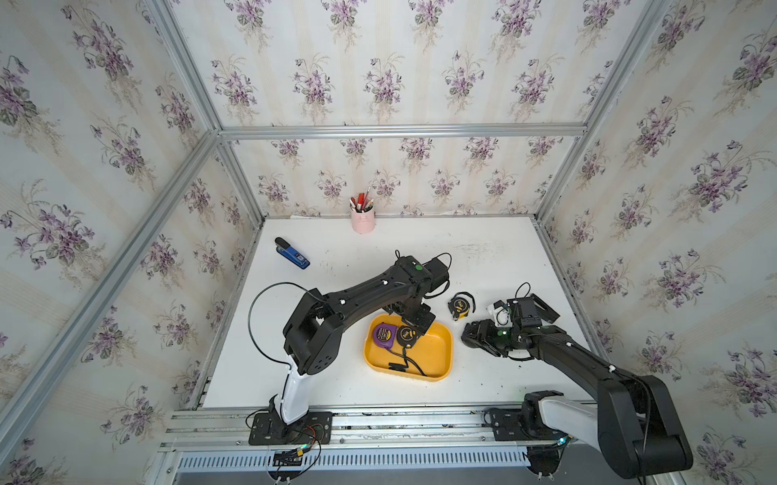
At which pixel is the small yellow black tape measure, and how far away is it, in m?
(459, 306), 0.938 m
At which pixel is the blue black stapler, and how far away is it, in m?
(284, 248), 1.070 m
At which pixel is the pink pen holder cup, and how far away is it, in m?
(362, 223), 1.121 m
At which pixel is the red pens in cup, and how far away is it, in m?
(361, 204), 1.134 m
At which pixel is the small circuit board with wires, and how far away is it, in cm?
(293, 458), 72.7 cm
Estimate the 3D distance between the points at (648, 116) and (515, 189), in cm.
46.3
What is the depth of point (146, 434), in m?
0.691
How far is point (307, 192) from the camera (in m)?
1.177
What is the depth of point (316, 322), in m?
0.544
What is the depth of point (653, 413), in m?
0.449
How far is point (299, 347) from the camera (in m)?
0.508
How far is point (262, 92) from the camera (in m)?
0.884
